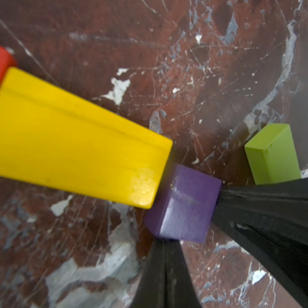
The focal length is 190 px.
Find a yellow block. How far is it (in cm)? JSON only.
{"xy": [66, 144], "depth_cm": 6.2}
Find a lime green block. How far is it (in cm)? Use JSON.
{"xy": [270, 155], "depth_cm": 11.6}
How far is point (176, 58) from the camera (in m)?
0.096
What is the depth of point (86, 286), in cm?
8.3
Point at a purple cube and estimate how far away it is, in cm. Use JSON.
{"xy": [183, 203], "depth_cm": 8.5}
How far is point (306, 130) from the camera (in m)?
0.163
